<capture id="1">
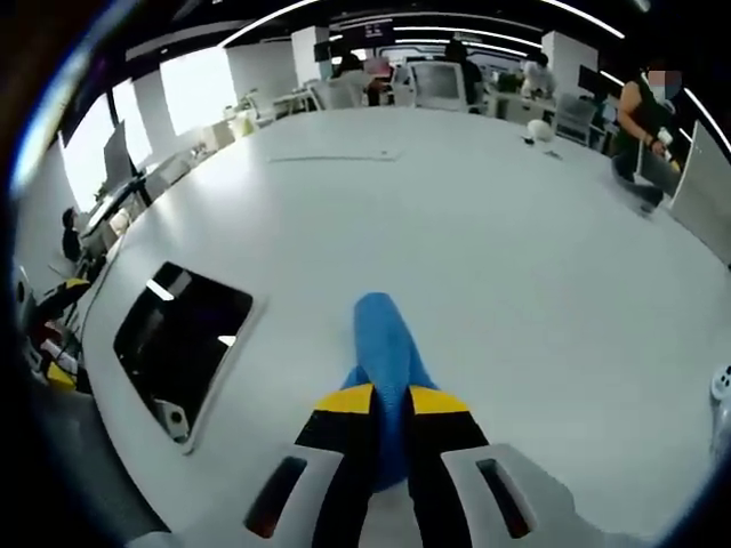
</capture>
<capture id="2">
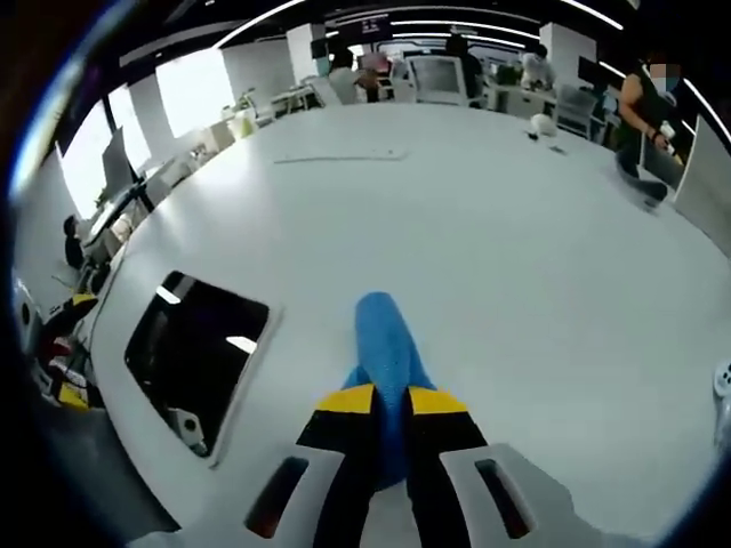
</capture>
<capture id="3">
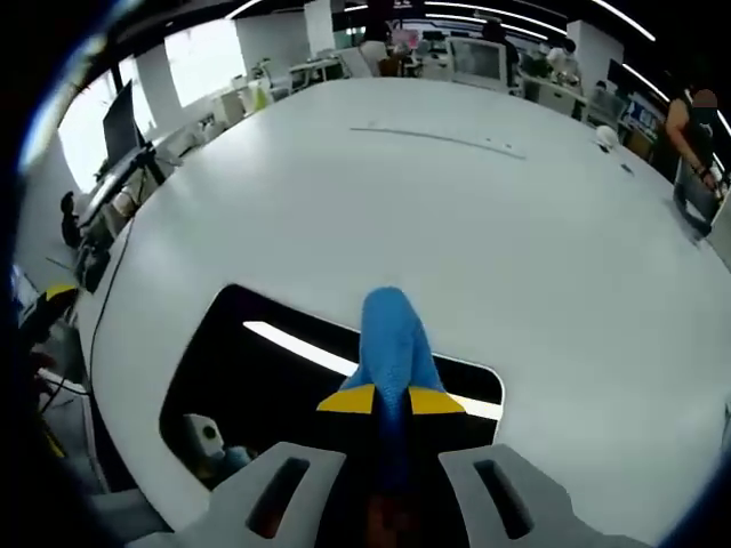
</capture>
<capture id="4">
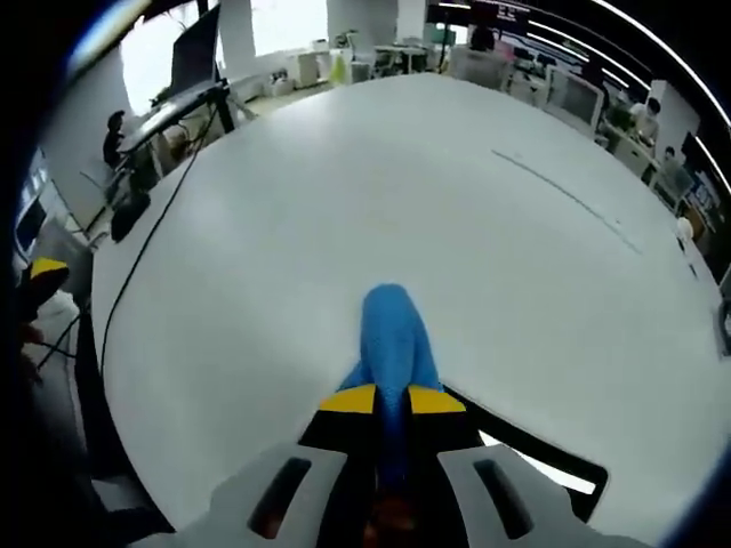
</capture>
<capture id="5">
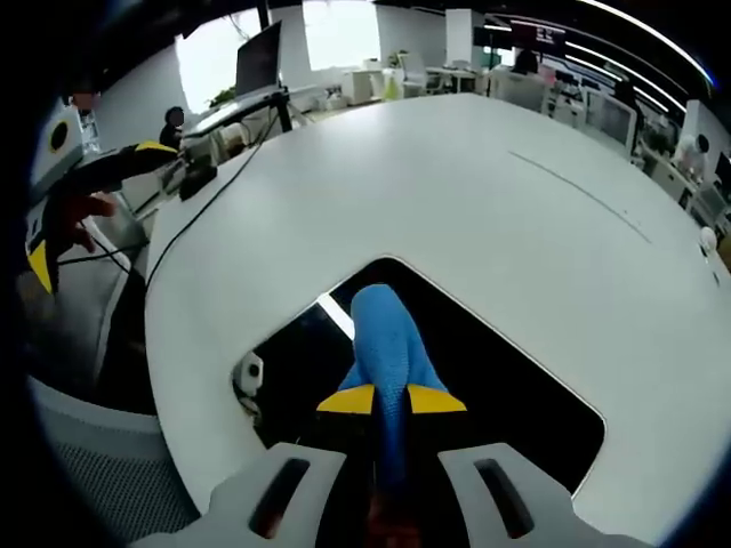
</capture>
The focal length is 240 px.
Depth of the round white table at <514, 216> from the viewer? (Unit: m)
0.221

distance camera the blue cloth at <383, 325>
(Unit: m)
0.128

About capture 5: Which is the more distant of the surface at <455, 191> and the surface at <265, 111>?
surface at <265, 111>

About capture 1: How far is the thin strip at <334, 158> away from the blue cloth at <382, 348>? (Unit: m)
0.405

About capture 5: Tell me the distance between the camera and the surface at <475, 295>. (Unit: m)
0.168

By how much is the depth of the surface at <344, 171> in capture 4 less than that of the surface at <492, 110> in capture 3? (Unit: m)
0.177

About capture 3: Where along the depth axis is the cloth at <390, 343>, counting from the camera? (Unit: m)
0.120

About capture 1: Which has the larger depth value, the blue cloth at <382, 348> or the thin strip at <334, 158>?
thin strip

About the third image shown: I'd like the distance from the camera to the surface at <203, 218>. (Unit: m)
0.248

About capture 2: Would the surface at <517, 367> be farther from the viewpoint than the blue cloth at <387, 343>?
yes

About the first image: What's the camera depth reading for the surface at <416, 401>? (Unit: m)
0.091

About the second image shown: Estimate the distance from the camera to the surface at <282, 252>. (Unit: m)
0.253

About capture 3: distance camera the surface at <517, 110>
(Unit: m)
0.451

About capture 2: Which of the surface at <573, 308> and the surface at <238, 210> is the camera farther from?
surface at <238, 210>

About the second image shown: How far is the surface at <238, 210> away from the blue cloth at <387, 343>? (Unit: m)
0.354

